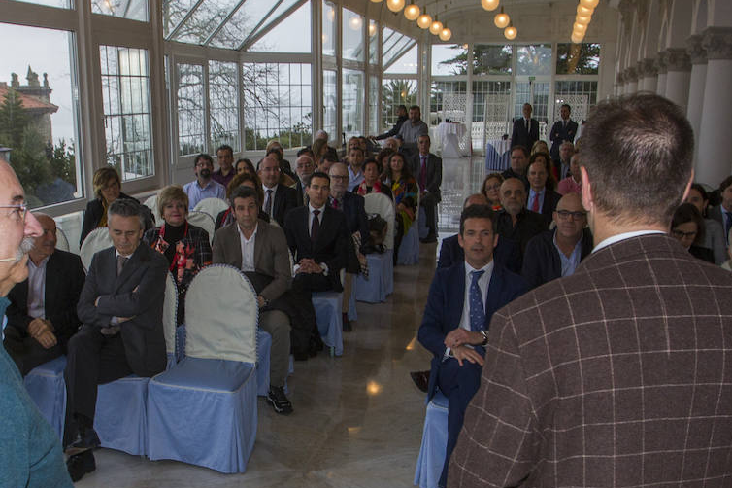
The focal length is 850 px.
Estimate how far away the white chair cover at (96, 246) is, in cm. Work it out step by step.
Endpoints: (109, 227), (80, 258)
Real size ≈ 29.6 cm
Apparent size = sqrt((109 - 80)^2 + (258 - 227)^2) = 42 px
Distance = focal length * real size / apparent size = 850 * 29.6 / 42 = 599.0 cm
